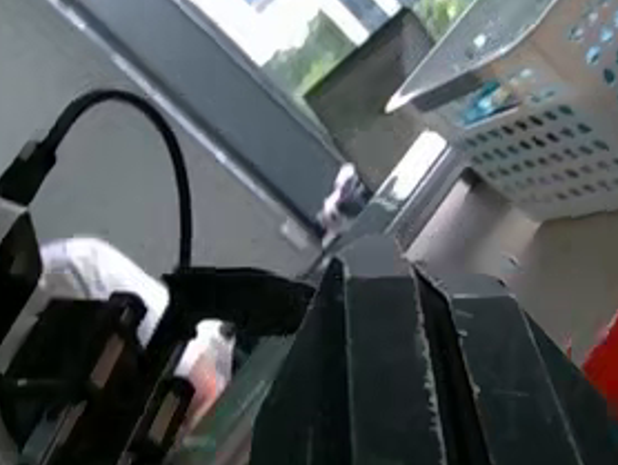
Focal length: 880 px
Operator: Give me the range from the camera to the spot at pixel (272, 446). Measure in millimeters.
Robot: 73mm
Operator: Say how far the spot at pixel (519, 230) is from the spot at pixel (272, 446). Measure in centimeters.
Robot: 61.0cm
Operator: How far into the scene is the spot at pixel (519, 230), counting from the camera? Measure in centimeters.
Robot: 66.0cm
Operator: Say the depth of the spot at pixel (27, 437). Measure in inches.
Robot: 11.3in
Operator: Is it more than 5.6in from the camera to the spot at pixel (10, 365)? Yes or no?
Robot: yes
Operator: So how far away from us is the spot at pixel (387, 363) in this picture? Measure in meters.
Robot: 0.073m
